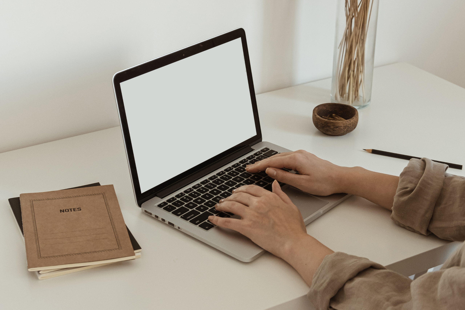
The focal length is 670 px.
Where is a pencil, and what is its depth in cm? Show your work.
Position in the image: (408, 157)
Edge pixels: (363, 149), (461, 166)
Size in the image = sqrt((461 - 363)**2 + (166 - 149)**2) = 99 px
Real size ~ 17.2 cm
Distance = focal length * real size / size in the image = 670 * 17.2 / 99 = 116.4 cm
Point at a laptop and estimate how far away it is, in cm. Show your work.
Position in the image: (198, 140)
Edge pixels: (167, 54), (245, 261)
Size in the image = sqrt((245 - 167)**2 + (261 - 54)**2) = 221 px
Real size ~ 34.5 cm
Distance = focal length * real size / size in the image = 670 * 34.5 / 221 = 104.6 cm
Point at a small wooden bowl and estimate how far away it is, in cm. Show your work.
Position in the image: (335, 124)
Edge pixels: (312, 117), (358, 120)
Size in the image = sqrt((358 - 312)**2 + (120 - 117)**2) = 46 px
Real size ~ 8.4 cm
Distance = focal length * real size / size in the image = 670 * 8.4 / 46 = 122.3 cm
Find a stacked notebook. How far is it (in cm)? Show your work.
Position in the image: (72, 229)
Edge pixels: (17, 226), (133, 236)
Size in the image = sqrt((133 - 17)**2 + (236 - 226)**2) = 116 px
Real size ~ 16.2 cm
Distance = focal length * real size / size in the image = 670 * 16.2 / 116 = 93.6 cm
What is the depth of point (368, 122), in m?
1.282
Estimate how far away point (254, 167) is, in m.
1.072
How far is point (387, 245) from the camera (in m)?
0.943
